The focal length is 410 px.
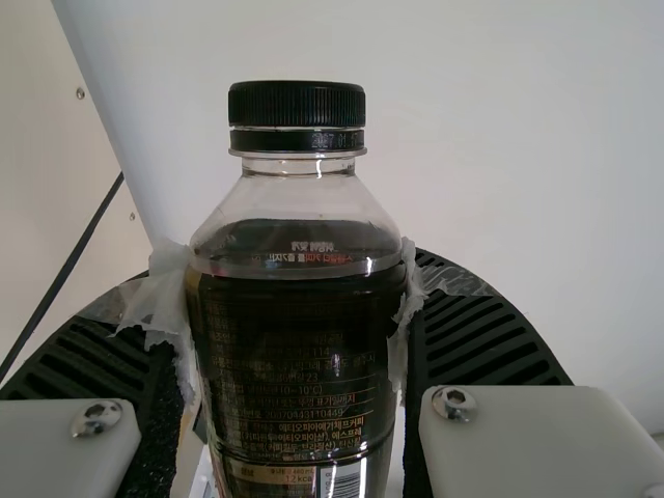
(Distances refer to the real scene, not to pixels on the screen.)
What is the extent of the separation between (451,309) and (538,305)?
0.802 metres

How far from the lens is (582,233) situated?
0.643 meters

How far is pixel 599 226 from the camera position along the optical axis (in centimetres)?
63.0

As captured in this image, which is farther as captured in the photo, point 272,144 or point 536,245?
point 536,245

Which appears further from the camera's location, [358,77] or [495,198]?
[495,198]

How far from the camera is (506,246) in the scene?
0.681 metres

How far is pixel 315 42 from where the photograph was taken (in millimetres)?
487

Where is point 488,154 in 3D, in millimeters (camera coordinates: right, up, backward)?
(214, 121, -554)

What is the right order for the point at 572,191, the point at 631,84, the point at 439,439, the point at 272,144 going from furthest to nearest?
the point at 572,191, the point at 631,84, the point at 272,144, the point at 439,439

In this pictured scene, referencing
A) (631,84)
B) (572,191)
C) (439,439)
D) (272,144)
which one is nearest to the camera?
(439,439)

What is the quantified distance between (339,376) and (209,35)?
21.17 inches

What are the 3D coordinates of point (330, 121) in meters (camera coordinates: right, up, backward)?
(0.000, 0.029, -0.098)

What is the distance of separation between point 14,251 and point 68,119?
184 millimetres

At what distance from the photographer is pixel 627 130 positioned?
517 millimetres

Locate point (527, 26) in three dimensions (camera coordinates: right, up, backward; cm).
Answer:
(21.3, 23.5, -43.6)

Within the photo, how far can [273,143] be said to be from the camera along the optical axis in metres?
0.098

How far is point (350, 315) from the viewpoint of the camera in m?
0.092

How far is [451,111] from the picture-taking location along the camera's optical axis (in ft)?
1.691

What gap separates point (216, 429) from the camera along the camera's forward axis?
0.107 meters

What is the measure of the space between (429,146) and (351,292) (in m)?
0.502

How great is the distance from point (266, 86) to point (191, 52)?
0.518 meters

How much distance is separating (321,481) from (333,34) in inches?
18.91

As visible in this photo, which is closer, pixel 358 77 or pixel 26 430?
pixel 26 430
